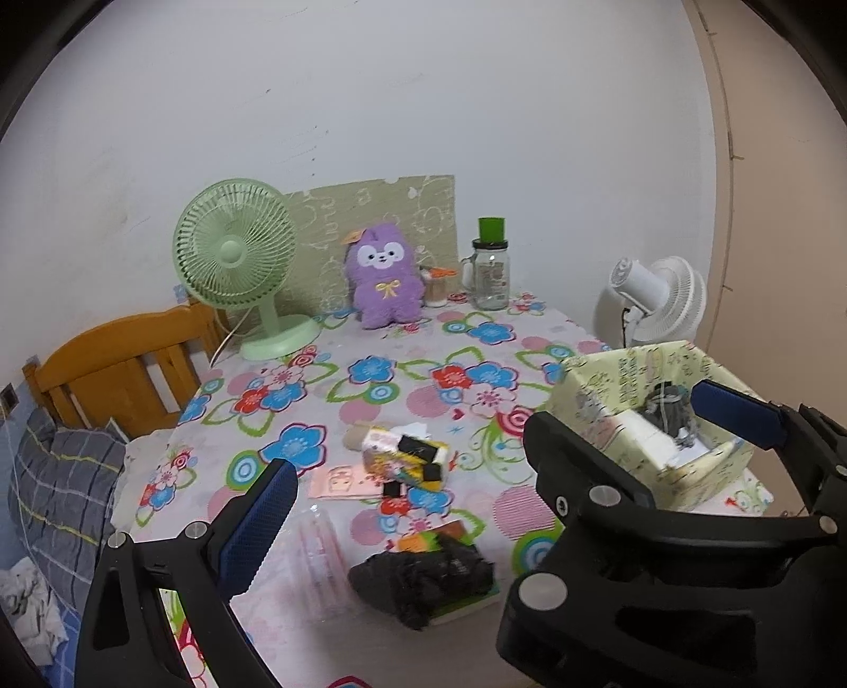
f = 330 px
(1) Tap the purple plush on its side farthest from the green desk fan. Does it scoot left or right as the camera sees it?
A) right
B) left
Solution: B)
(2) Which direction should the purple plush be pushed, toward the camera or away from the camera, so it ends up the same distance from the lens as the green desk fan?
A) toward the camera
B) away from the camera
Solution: A)
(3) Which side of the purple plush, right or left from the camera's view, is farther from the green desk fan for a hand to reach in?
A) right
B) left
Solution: A)
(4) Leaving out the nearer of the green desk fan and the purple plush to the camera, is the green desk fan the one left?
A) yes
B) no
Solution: B)
